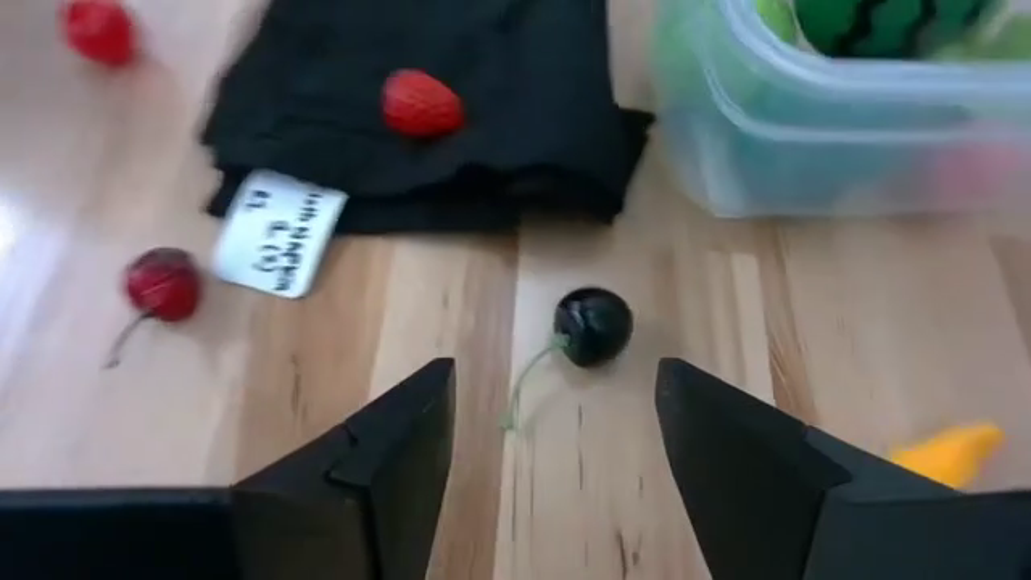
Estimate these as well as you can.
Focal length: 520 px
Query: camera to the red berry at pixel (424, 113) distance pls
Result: Relative to the camera, the red berry at pixel (424, 113) sits at a depth of 19.0 cm.
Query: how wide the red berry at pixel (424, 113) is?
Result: The red berry at pixel (424, 113) is approximately 2.9 cm in width.
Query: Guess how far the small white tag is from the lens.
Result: The range from the camera to the small white tag is 18.7 cm.
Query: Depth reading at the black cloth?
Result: The z-distance from the camera to the black cloth is 16.5 cm.
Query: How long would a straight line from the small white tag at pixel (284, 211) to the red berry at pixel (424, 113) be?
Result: The estimated distance from the red berry at pixel (424, 113) to the small white tag at pixel (284, 211) is 6.2 cm.
